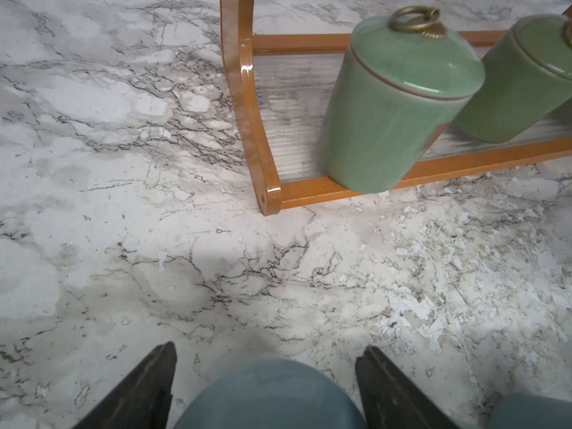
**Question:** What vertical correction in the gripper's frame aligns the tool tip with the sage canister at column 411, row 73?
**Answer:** 94 mm up

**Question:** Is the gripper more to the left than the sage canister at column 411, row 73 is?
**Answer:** yes

